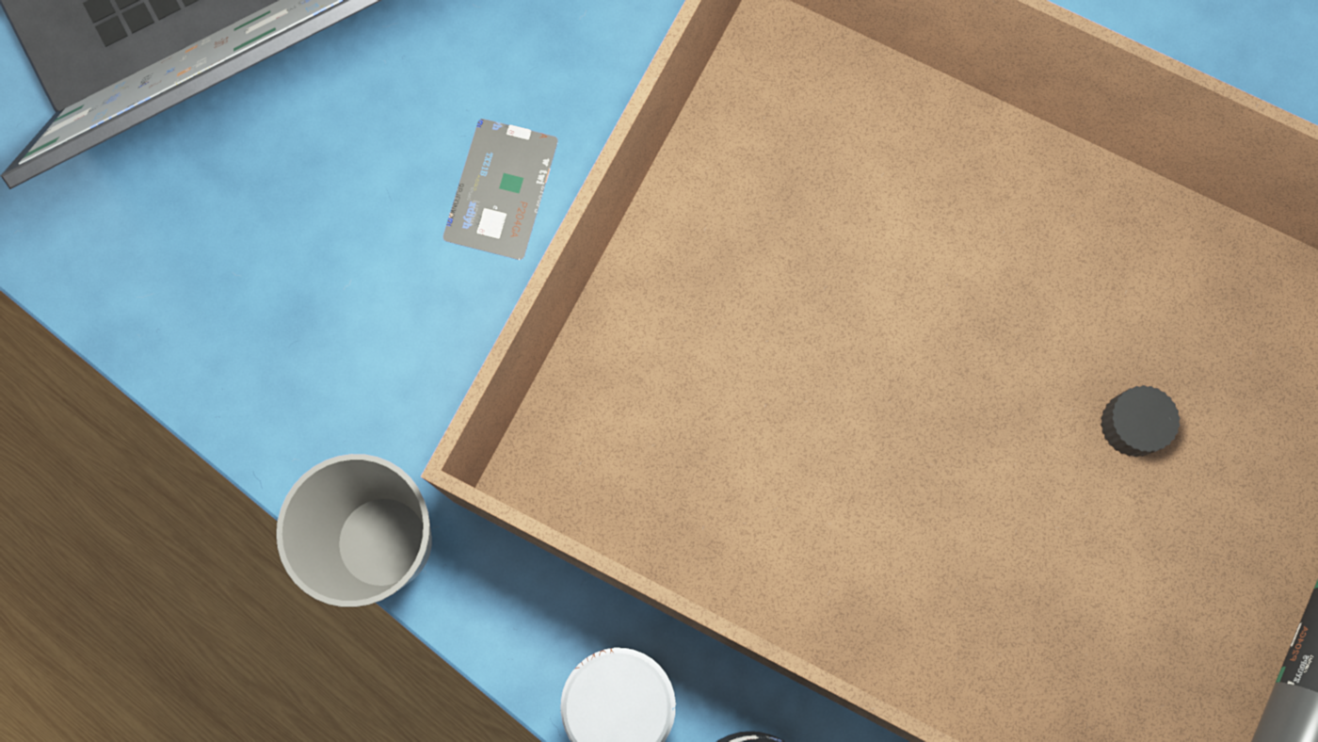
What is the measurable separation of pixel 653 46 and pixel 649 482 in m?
0.29

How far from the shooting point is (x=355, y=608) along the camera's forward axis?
173.9 cm

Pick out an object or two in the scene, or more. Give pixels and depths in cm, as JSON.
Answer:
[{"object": "cup", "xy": [353, 530], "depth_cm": 81.9}, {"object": "card", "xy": [500, 189], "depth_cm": 86.8}]

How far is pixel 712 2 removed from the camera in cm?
80.0

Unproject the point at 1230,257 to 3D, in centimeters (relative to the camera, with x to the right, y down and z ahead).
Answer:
(36.3, -7.2, 85.7)

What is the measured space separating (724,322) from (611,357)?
0.07m

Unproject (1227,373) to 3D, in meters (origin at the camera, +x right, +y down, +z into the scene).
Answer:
(0.354, 0.001, 0.841)

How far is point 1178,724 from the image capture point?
0.80m

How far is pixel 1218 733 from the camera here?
79.6 cm

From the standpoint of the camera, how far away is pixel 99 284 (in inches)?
33.65

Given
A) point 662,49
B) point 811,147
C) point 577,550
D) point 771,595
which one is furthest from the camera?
point 811,147

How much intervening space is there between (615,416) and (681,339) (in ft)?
0.21

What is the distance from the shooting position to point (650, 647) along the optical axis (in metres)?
0.81

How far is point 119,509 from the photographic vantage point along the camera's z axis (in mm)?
1765

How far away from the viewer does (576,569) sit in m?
0.82

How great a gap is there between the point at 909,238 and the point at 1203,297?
188 millimetres

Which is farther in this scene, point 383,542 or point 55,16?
point 55,16
